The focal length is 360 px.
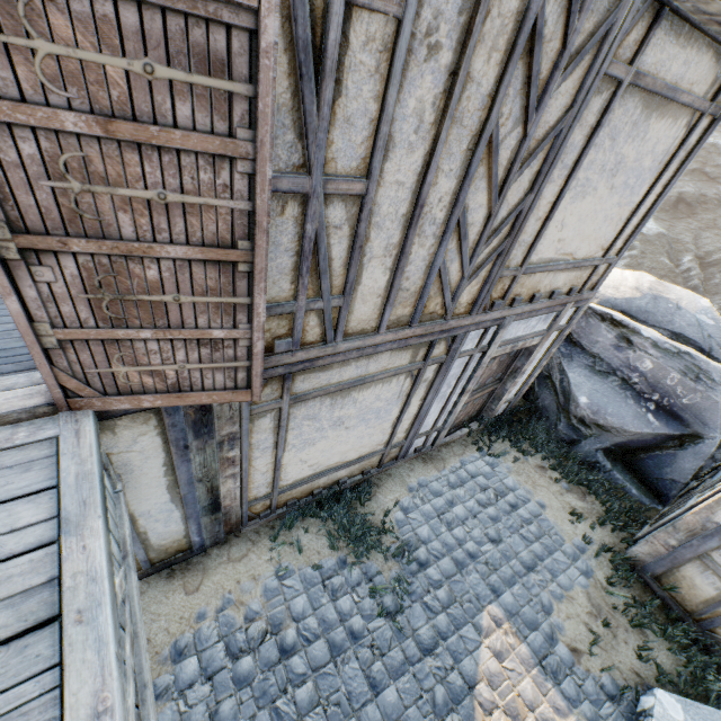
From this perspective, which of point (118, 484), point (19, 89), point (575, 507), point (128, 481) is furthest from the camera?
point (575, 507)

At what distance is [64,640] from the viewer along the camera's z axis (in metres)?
1.48

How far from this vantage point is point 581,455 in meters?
6.88

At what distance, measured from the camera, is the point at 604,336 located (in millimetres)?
6836

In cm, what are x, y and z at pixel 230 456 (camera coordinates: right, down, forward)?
(-131, 97, 364)

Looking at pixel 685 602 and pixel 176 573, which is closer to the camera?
pixel 176 573

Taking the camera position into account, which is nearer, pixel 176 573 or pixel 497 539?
pixel 176 573

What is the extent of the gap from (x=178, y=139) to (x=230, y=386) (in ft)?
4.84

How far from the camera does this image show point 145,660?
6.84 ft

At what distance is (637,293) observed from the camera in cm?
756

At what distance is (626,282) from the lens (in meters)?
7.77

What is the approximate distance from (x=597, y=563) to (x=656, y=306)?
5131 mm

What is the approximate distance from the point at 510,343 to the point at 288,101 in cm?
434

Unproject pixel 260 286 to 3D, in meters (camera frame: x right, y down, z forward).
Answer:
(-0.55, -0.41, 2.01)

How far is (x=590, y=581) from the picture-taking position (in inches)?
209

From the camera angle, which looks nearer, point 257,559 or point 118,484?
point 118,484

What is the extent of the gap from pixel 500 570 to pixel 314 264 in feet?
16.6

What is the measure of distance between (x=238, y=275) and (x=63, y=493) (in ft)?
4.80

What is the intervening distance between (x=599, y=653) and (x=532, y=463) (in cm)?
283

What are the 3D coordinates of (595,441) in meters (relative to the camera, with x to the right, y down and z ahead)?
(4.46, 1.53, 6.85)

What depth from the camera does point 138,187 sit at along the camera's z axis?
5.04ft

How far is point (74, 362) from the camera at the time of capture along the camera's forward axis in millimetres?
2020

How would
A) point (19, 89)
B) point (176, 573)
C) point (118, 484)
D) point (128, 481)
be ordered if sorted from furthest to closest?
point (176, 573) > point (128, 481) > point (118, 484) > point (19, 89)
